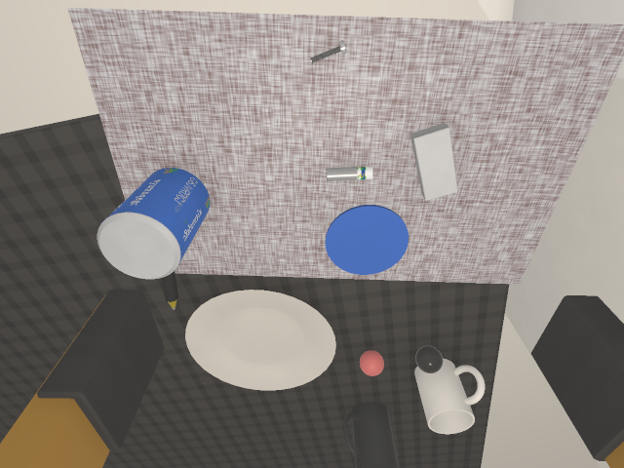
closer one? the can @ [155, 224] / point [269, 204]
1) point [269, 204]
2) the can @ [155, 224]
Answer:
2
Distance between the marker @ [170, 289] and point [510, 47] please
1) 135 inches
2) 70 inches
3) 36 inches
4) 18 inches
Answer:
4
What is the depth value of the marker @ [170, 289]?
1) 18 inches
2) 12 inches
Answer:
1
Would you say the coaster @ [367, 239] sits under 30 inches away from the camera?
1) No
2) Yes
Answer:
2
